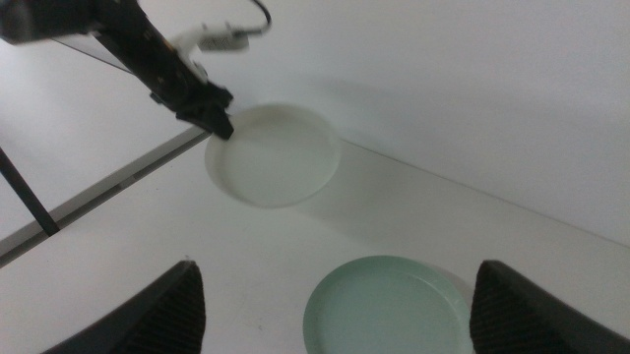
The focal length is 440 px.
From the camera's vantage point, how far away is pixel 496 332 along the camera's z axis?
4.13 inches

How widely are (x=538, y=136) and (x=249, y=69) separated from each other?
1.782ft

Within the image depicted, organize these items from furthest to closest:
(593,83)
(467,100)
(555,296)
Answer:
(467,100) → (555,296) → (593,83)

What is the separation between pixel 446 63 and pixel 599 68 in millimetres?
177

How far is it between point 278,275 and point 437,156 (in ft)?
1.022

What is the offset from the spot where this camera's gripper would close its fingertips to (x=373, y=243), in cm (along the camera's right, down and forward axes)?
(7.4, 6.2, 49.6)

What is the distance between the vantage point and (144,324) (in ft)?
0.275

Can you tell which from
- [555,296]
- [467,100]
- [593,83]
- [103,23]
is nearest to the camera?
[103,23]

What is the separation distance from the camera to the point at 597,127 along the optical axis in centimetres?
51.2

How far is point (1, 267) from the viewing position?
642 mm

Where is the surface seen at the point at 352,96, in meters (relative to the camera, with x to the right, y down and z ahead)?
(0.063, -0.132, 0.742)

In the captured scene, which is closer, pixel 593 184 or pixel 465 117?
pixel 593 184

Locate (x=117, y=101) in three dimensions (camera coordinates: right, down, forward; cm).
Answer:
(-42.5, -16.0, 96.3)

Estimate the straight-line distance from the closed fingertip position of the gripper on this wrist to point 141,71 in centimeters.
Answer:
45.9

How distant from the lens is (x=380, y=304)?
537mm

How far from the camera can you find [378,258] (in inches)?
22.75

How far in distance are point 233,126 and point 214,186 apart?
0.139m

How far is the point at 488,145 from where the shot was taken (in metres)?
0.624

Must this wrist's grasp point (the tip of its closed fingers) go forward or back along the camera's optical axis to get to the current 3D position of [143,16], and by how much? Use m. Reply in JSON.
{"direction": "forward", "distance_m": 0.362}

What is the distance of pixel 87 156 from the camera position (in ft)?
2.689

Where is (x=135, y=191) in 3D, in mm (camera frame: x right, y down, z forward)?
(-297, 25, 739)

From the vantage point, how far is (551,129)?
55.1 centimetres

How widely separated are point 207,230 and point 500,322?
590mm

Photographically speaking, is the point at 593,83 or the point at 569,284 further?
the point at 569,284

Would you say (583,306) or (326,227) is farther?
(326,227)

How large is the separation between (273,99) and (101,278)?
45.8 cm

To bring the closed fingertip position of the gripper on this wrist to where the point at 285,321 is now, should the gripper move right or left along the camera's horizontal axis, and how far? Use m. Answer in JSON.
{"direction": "left", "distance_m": 0.042}
